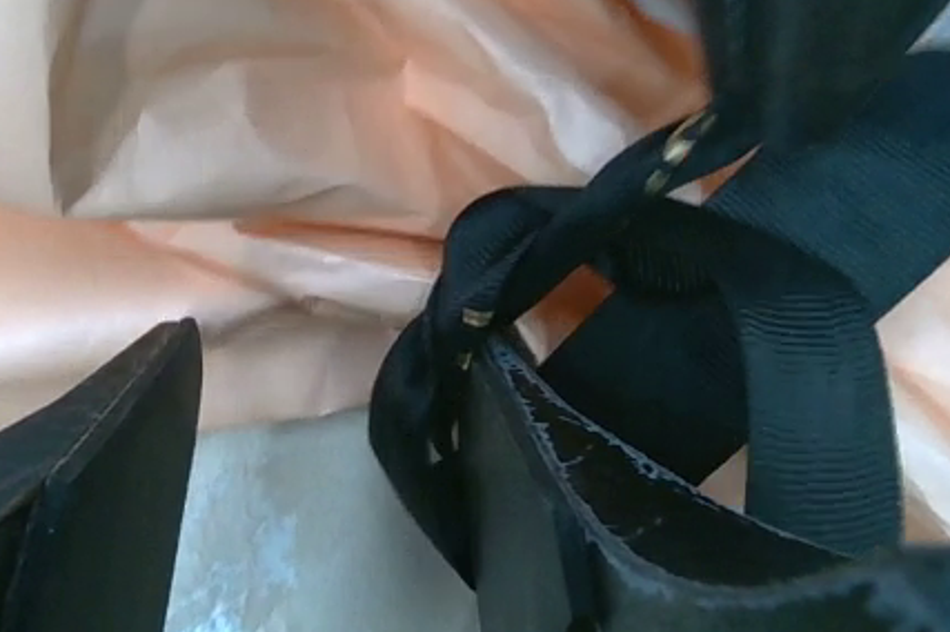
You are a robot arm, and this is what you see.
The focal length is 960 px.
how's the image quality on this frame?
It's a bit soft and low-res, though the main shapes are still easy to make out.
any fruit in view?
No, there's no fruit in view.
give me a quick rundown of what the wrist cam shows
Two dark gripper fingers are next to a twisted black ribbed ribbon or strap, with shiny, crumpled peach-coloured material behind it and a pale grey surface below.
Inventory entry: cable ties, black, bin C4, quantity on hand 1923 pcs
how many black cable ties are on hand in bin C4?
There are 1923 pcs on hand.
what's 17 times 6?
17 times 6 is 102.
How far is the fingertip position from the point near (753, 299)? (in centimeters)
6.3 cm
